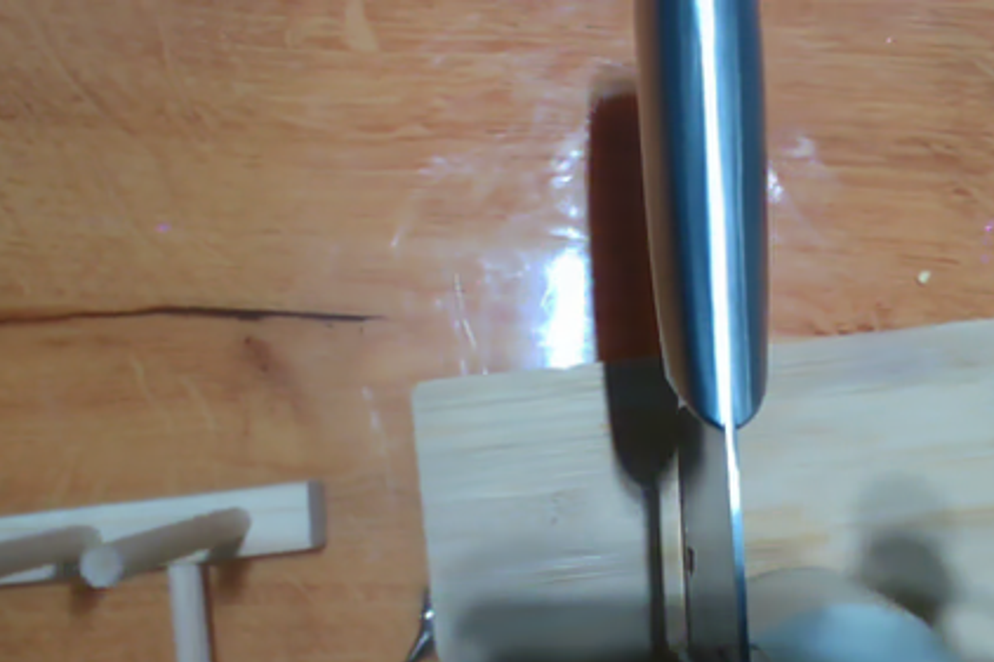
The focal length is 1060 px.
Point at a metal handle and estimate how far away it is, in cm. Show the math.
Position in the image: (712, 352)
Edge pixels: (649, 215), (764, 209)
Apparent size = sqrt((764 - 649)^2 + (215 - 209)^2) = 115 px
True size ≈ 1.9 cm
Distance from the camera = focal length * true size / apparent size = 1060 * 1.9 / 115 = 17.5 cm
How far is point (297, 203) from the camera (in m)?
0.33
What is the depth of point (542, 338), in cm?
32.5
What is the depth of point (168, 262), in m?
0.33
